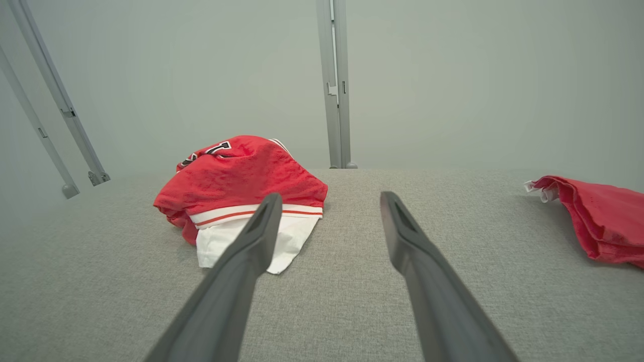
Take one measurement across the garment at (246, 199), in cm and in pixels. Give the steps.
Physical size: about 16.3 cm
Edges: (197, 253), (290, 154)
Apparent size = sqrt((290 - 197)^2 + (253 - 154)^2) = 136 px
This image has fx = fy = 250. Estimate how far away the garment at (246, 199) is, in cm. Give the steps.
Depth = focal length * physical size / apparent size = 250 * 16.3 / 136 = 30.0 cm
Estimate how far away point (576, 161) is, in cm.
70.1
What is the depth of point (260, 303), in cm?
23.9
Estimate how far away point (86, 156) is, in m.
1.000
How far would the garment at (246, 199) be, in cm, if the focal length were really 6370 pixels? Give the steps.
Depth = focal length * physical size / apparent size = 6370 * 16.3 / 136 = 763.5 cm
